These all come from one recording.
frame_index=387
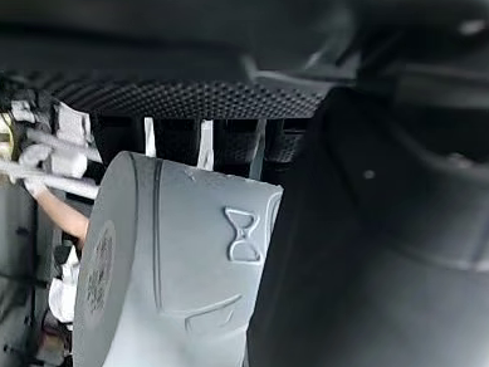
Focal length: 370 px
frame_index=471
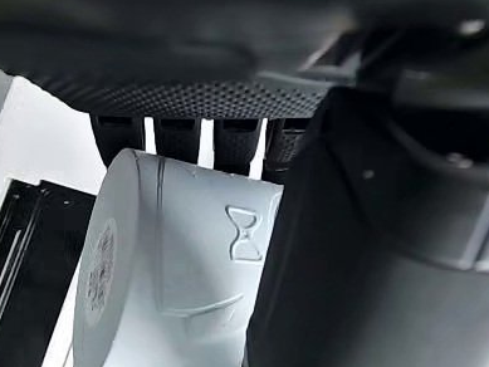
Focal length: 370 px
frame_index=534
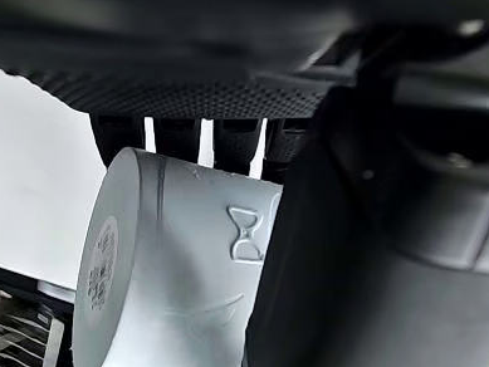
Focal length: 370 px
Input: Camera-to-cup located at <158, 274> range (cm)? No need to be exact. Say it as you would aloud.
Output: Eight centimetres
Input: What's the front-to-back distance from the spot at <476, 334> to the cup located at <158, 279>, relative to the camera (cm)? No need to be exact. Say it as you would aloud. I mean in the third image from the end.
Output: Four centimetres
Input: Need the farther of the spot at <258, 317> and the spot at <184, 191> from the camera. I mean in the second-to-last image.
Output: The spot at <184, 191>
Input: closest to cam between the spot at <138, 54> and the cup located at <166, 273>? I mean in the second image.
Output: The spot at <138, 54>
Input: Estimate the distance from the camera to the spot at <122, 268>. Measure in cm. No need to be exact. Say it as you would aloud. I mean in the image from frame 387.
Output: Nine centimetres
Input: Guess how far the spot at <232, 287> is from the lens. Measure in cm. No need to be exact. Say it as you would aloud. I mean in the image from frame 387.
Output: Nine centimetres
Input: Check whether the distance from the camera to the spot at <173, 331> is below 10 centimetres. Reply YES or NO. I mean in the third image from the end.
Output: YES
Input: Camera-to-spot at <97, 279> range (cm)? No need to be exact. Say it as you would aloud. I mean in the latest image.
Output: Ten centimetres
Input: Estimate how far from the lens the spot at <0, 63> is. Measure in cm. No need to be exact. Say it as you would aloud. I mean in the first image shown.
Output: Six centimetres
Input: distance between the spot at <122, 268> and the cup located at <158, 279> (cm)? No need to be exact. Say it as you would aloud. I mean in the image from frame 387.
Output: One centimetre
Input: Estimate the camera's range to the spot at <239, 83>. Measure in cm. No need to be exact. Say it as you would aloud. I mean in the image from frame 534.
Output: Seven centimetres
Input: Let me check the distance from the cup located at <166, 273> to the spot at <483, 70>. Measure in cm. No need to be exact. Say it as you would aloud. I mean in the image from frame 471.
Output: Seven centimetres
